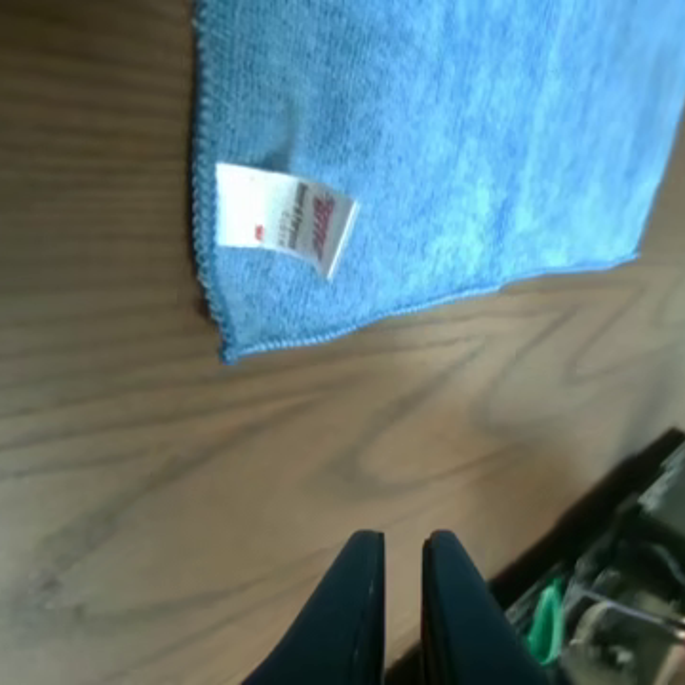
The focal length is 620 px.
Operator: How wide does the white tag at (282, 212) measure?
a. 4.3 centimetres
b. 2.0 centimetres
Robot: b. 2.0 centimetres
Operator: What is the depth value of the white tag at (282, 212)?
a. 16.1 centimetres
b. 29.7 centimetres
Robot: a. 16.1 centimetres
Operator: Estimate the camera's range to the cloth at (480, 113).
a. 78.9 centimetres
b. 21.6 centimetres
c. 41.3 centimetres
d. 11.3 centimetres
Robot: b. 21.6 centimetres
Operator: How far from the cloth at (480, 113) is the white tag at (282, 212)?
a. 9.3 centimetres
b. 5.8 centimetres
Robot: a. 9.3 centimetres
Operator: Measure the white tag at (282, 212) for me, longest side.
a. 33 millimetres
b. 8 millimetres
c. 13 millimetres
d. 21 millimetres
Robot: a. 33 millimetres
